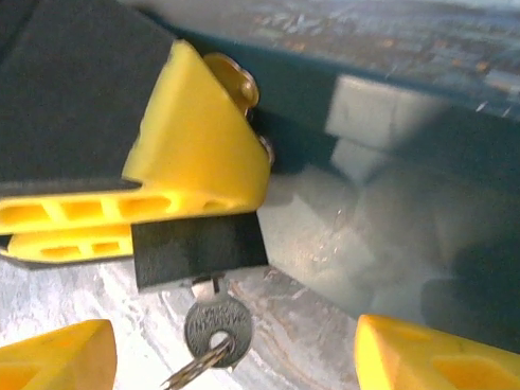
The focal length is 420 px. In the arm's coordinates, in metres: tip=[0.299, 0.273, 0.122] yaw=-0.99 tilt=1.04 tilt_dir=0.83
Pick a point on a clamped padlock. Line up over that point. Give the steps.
Clamped padlock: at (198, 251)
Spot straight below the gripper: (243, 341)
Offset right in the image ≈ -0.003 m
Offset up in the image ≈ 0.017 m
Image right, in the arm's axes = (cos(yaw), sin(yaw)) = (cos(-0.99), sin(-0.99)) = (0.549, -0.836)
Image up, in the arm's axes = (-sin(yaw), cos(yaw)) = (0.836, 0.549)
Move = offset right * image right + offset up * image up = -0.003 * (0.549, -0.836) + 0.017 * (0.836, 0.549) = (0.013, 0.012) m
Goal = tip + move = (0.299, 0.273) + (0.013, 0.012) = (0.312, 0.285) m
Distance to move = sqrt(0.013^2 + 0.012^2) = 0.018 m
Lined up to begin with (within 0.02 m)? 0.018 < 0.02, so yes
